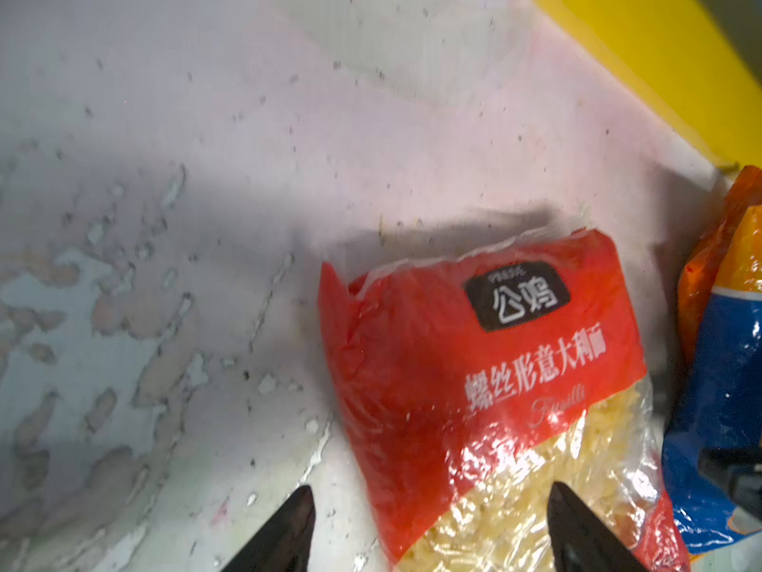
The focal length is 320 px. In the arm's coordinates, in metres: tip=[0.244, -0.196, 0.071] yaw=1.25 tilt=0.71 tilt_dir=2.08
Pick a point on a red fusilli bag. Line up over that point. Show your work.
Red fusilli bag: at (477, 370)
Where the gripper would land: (387, 464)
Error right in the picture ≈ 0.031 m
Error up in the picture ≈ 0.030 m
Picture right, in the arm's axes = (cos(yaw), sin(yaw)) = (cos(1.25), sin(1.25)) = (0.315, 0.949)
Picture up, in the arm's axes = (-sin(yaw), cos(yaw)) = (-0.949, 0.315)
Move = error right × picture right + error up × picture up = 0.031 × (0.315, 0.949) + 0.030 × (-0.949, 0.315) = (-0.019, 0.039) m
Goal = tip + move = (0.244, -0.196) + (-0.019, 0.039) = (0.225, -0.157) m
Distance to move = √((-0.019)² + 0.039²) = 0.043 m
Lined up to begin with (within 0.02 m)? 0.043 ≥ 0.02, so no
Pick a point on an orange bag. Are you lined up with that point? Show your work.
Orange bag: at (711, 249)
Where the gripper would land: (387, 464)
Error right in the picture ≈ 0.267 m
Error up in the picture ≈ 0.103 m
Picture right, in the arm's axes = (cos(yaw), sin(yaw)) = (cos(1.25), sin(1.25)) = (0.315, 0.949)
Picture up, in the arm's axes = (-sin(yaw), cos(yaw)) = (-0.949, 0.315)
Move = error right × picture right + error up × picture up = 0.267 × (0.315, 0.949) + 0.103 × (-0.949, 0.315) = (-0.014, 0.286) m
Goal = tip + move = (0.244, -0.196) + (-0.014, 0.286) = (0.230, 0.090) m
Distance to move = √((-0.014)² + 0.286²) = 0.286 m
Lined up (within 0.02 m)? 0.286 ≥ 0.02, so no
